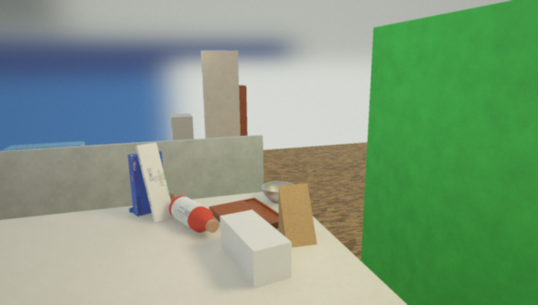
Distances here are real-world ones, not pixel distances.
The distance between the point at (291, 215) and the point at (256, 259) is 22 centimeters.
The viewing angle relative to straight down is 77 deg.
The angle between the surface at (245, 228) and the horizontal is 0 deg.
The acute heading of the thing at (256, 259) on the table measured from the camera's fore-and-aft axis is 27 deg.
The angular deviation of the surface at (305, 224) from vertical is 32 deg.
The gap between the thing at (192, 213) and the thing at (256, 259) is 5 centimeters.
